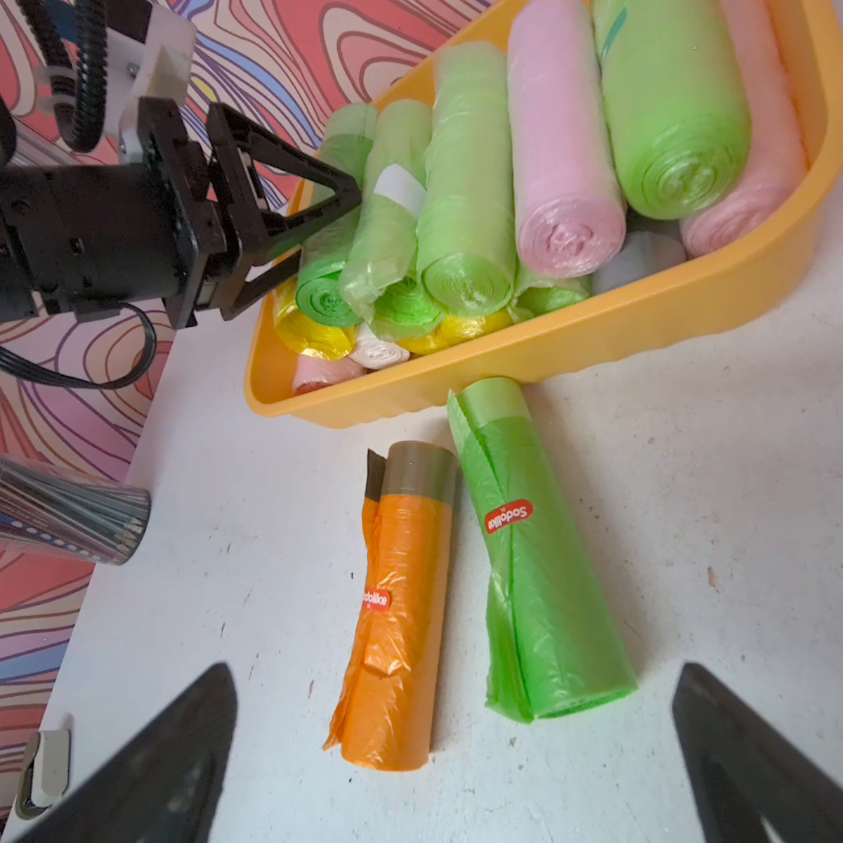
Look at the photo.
### Tell me which is farther from the gripper's fingertips, the red label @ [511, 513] or the shallow orange-yellow plastic storage box @ [712, 293].
shallow orange-yellow plastic storage box

### To get to the red label, does the pale green roll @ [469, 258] need to travel up or down in the frame?
down

### in this photo, which way does the pale green roll have to slide to end up at the shallow orange-yellow plastic storage box @ [712, 293]: right or left?
right

